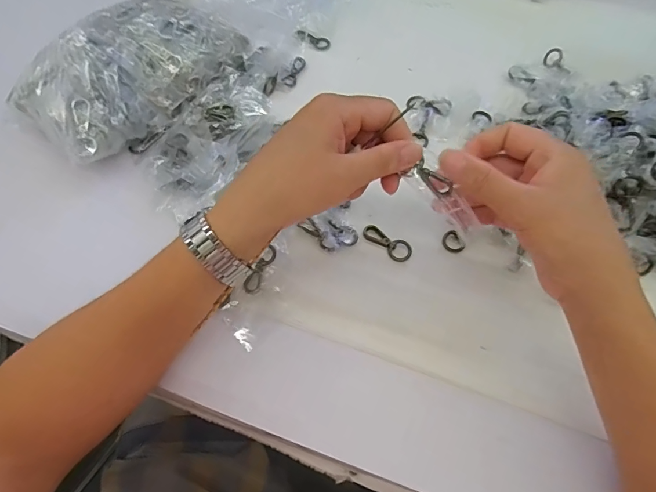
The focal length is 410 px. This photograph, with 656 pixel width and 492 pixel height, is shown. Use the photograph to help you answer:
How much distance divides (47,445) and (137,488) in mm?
174

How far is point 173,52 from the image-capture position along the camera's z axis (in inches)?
17.64

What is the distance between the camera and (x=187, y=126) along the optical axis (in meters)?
0.451

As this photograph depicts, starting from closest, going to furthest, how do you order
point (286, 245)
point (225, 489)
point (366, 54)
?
point (286, 245)
point (225, 489)
point (366, 54)

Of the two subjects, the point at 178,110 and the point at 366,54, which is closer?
the point at 178,110

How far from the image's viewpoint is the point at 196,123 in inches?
17.70

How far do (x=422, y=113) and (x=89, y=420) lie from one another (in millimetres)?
426

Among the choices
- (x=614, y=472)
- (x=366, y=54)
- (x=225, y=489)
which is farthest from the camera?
(x=366, y=54)

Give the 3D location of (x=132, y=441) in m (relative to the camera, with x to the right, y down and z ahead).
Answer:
(-0.215, 0.215, 0.451)

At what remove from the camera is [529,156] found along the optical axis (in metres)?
0.299

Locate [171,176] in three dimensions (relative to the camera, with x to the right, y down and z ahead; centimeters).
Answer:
(-15.7, -7.0, 41.1)

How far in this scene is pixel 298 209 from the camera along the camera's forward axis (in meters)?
0.296

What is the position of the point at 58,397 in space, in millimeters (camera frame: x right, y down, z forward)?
(-185, 104, 281)

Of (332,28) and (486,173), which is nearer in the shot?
(486,173)

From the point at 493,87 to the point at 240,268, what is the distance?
1.265ft

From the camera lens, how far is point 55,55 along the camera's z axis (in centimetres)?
41.2

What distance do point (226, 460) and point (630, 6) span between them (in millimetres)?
793

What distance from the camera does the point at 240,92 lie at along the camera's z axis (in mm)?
464

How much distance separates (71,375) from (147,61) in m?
0.331

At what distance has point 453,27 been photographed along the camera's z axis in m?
0.546

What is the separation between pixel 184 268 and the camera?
0.947 ft

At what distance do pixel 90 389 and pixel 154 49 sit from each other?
0.351 meters

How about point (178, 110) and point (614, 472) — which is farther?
point (178, 110)
